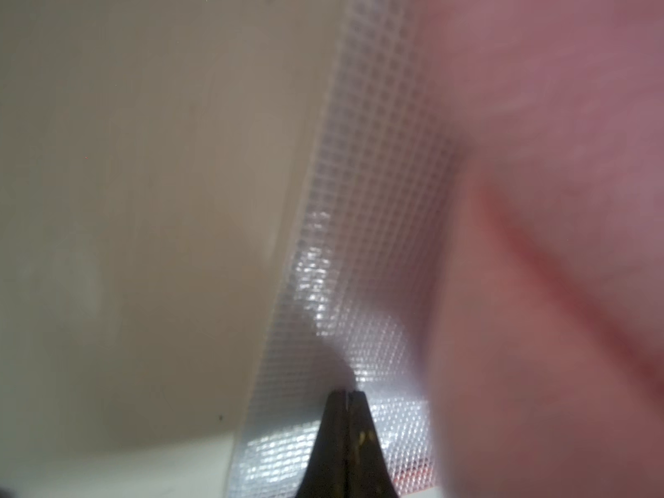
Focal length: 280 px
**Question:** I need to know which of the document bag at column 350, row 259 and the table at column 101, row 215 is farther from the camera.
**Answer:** Measured from the camera, the farther of the document bag at column 350, row 259 and the table at column 101, row 215 is the document bag.

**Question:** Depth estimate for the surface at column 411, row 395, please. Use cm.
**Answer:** The depth of the surface at column 411, row 395 is 10.2 centimetres.

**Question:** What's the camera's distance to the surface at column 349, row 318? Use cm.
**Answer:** The depth of the surface at column 349, row 318 is 8.2 centimetres.

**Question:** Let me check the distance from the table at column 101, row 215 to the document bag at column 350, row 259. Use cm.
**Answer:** The actual distance between the table at column 101, row 215 and the document bag at column 350, row 259 is close to 5.2 centimetres.

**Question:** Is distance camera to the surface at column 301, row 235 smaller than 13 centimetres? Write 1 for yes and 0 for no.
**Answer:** 1

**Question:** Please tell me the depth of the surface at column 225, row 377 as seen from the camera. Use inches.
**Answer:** The depth of the surface at column 225, row 377 is 3.0 inches.

